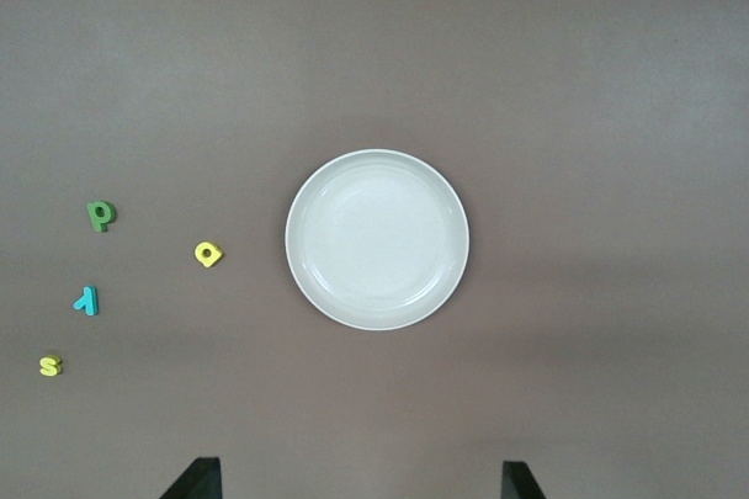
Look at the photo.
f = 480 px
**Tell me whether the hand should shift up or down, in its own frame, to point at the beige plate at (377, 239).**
up

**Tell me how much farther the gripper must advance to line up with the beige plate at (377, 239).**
38.4 centimeters

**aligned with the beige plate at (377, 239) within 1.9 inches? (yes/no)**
no

